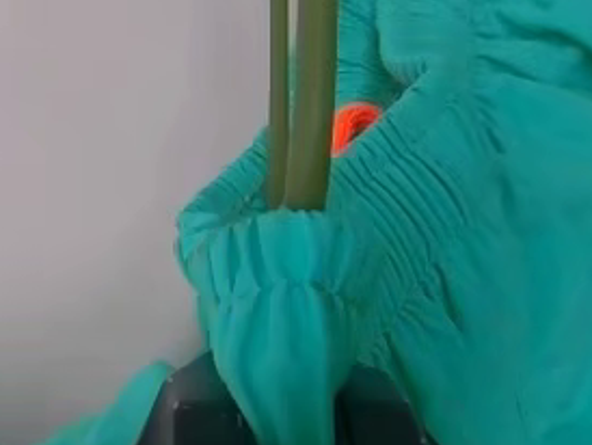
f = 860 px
Input: The surface at (344, 411) nearer to the lens than the surface at (372, 169)?
Output: Yes.
Input: What distance separates the surface at (70, 271) from the camera in millimeters? Just the number.
Output: 273
Input: Compared with the surface at (435, 381), is the surface at (353, 396) farther from the camera?
Output: No.
Input: What's the spatial distance between the surface at (42, 126) and the surface at (70, 271) in millimeters? Just the number.
Output: 56
